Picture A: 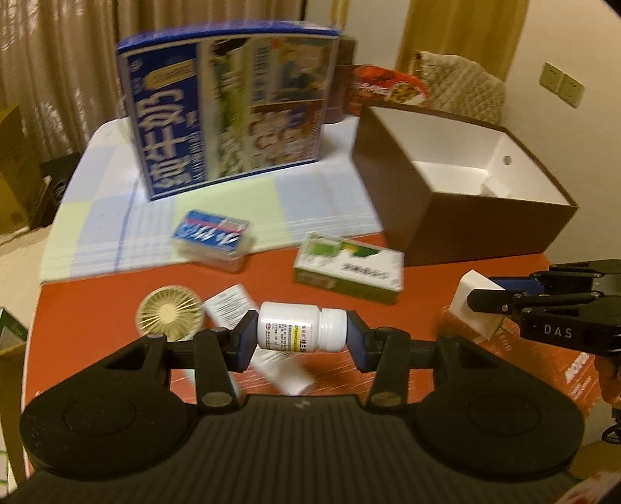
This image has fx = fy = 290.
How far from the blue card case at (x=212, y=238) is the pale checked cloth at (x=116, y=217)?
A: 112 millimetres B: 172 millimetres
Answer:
B
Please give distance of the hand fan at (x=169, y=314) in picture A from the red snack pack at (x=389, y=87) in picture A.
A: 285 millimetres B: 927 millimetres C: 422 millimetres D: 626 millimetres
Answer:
D
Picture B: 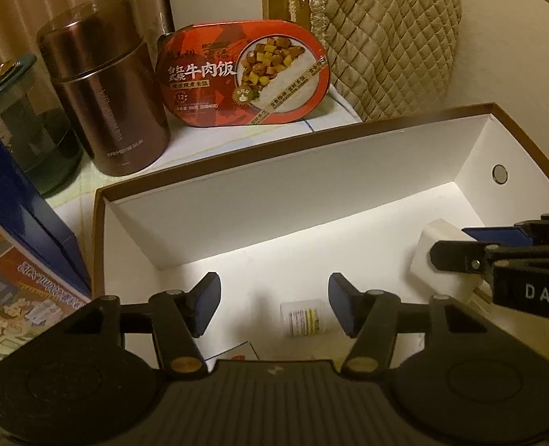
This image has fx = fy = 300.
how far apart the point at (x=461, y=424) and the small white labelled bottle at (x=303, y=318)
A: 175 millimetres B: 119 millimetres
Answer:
A
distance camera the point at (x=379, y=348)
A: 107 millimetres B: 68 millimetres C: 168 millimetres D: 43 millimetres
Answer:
B
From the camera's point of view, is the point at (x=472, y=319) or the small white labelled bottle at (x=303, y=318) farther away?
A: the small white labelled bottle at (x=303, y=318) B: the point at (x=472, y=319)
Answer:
A
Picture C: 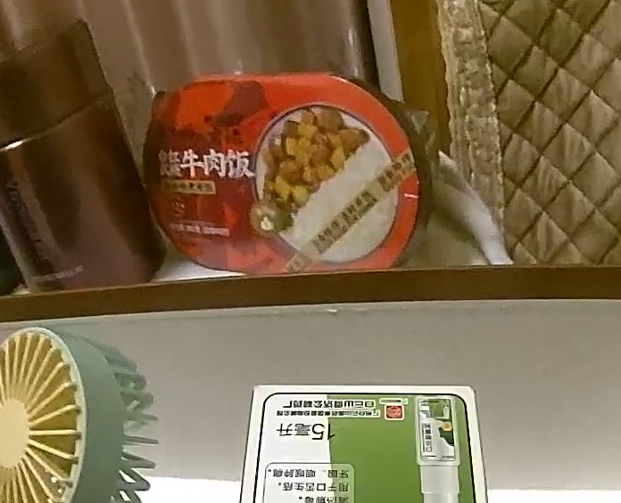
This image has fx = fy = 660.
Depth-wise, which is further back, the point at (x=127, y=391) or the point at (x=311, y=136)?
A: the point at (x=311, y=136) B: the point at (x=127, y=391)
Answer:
A
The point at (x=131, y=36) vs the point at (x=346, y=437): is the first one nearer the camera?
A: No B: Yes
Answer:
A
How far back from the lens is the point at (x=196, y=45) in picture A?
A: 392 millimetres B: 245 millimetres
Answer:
B
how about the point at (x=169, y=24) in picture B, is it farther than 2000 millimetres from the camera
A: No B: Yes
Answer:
A
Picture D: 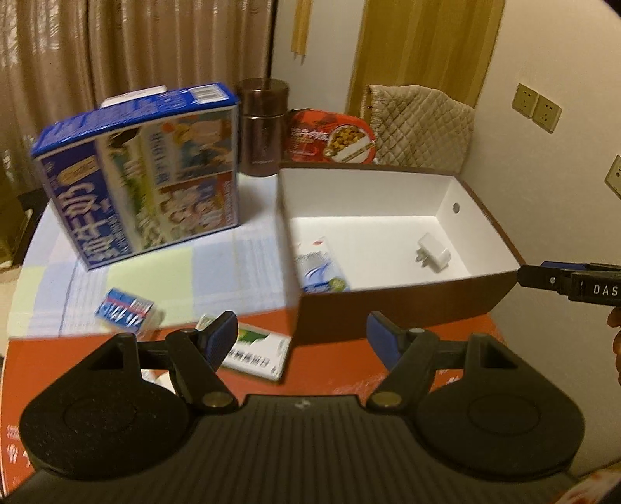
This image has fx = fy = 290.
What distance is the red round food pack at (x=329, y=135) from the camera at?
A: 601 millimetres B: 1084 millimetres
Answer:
A
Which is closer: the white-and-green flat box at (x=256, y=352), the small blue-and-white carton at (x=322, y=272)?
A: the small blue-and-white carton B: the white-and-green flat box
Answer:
B
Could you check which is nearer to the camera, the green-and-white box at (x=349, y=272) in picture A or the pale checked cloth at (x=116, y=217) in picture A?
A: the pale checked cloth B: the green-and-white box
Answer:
B
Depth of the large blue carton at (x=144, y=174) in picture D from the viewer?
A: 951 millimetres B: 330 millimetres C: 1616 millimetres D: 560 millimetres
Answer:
B
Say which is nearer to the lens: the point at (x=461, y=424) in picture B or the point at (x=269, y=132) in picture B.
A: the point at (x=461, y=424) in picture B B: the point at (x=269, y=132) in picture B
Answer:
A
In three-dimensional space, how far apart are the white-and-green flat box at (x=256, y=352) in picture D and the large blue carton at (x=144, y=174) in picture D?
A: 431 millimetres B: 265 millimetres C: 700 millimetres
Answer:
B
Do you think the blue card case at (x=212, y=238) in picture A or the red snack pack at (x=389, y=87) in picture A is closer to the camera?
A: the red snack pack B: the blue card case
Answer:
B
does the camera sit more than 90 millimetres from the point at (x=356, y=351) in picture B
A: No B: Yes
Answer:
A
